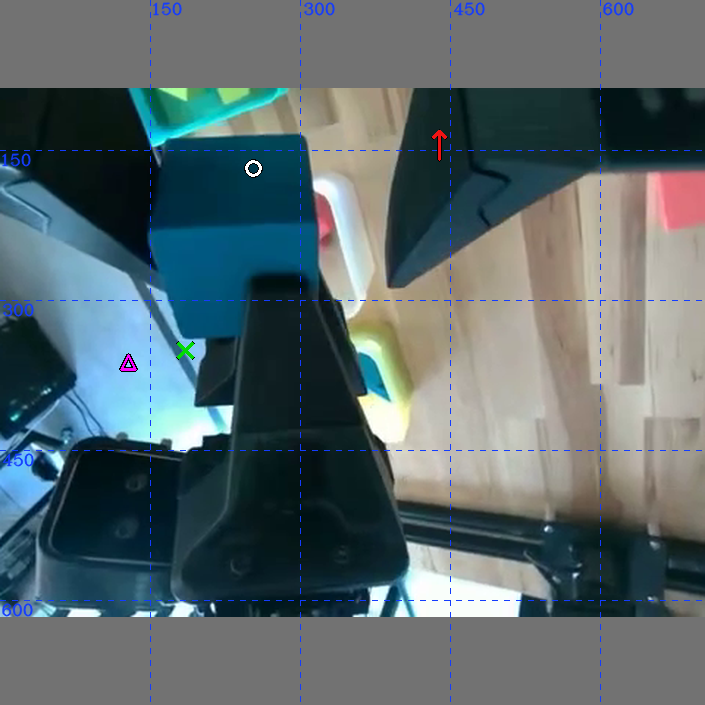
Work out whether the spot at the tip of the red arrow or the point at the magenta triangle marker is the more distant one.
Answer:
the point at the magenta triangle marker
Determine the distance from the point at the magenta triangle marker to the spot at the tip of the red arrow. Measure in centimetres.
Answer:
about 263.6 cm
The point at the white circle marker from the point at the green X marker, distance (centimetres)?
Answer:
about 220.9 cm
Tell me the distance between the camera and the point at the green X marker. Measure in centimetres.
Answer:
about 217.0 cm
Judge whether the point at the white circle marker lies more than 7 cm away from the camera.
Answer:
yes
